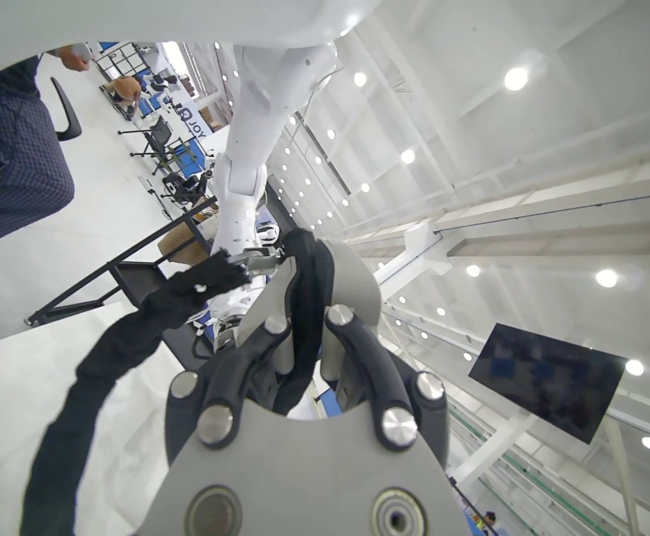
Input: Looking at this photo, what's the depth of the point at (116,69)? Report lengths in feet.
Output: 11.5ft
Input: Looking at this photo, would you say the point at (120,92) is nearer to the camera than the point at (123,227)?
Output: No
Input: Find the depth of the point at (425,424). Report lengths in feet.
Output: 0.2ft
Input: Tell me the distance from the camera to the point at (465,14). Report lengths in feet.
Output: 8.2ft
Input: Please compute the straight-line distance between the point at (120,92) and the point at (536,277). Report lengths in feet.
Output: 20.9ft
